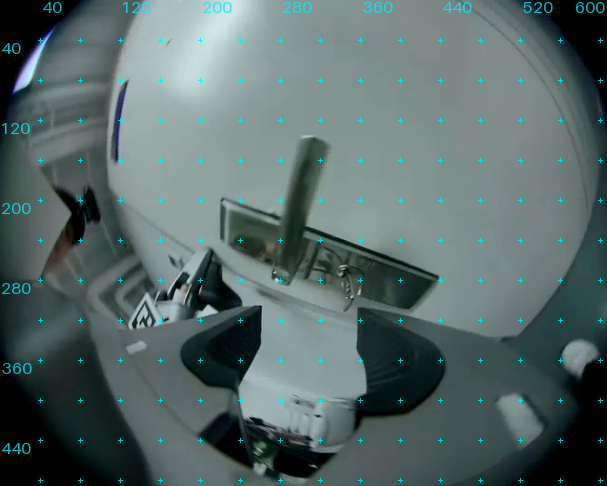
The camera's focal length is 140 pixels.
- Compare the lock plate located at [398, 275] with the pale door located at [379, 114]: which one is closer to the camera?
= pale door
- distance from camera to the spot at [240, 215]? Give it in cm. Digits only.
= 18.0
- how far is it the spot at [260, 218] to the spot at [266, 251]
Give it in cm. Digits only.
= 4.6
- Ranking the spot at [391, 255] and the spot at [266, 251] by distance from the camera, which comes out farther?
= spot at [266, 251]
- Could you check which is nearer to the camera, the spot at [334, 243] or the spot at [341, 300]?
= spot at [334, 243]
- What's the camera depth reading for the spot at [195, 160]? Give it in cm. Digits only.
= 16.4
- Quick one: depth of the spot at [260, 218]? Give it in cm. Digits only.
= 17.5
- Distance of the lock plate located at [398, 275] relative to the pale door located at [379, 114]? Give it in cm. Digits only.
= 18.9
